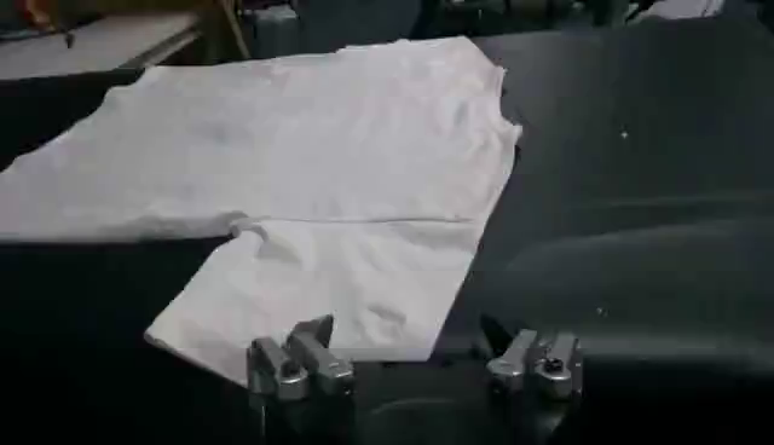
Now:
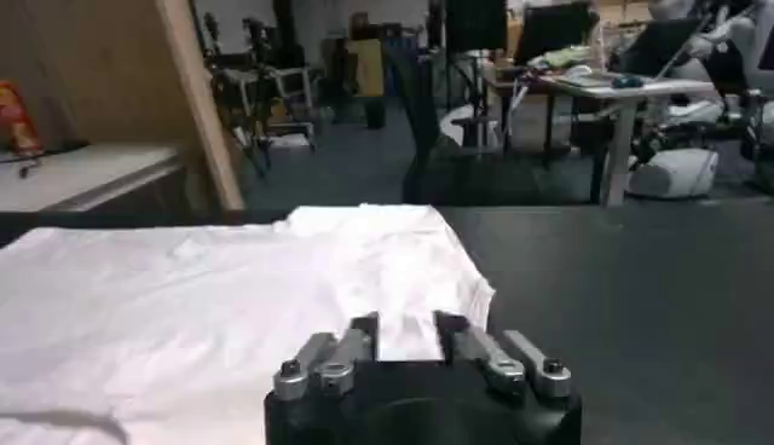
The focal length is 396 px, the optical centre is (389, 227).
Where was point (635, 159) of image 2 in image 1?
[636, 6]
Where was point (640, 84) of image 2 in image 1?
out of view
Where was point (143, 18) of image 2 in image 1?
out of view
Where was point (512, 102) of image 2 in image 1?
out of view
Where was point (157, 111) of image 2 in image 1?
out of view
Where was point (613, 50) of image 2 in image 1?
out of view
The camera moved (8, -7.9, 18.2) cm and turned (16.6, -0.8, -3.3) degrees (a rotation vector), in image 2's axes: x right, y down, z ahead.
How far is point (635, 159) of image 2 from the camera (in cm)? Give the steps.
Same point in image 1: (636, 6)
Lens distortion: small
Corrected for the turn = (636, 6) rotated by (-16.6, 0.8, 3.3) degrees = (626, 150)
Disparity in x = 626 - 635 = -9 px, too small to triangulate
Estimated depth: about 165.4 cm
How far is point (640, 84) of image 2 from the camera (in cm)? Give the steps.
Same point in image 1: out of view, so can't triangulate
Estimated depth: about 133.3 cm
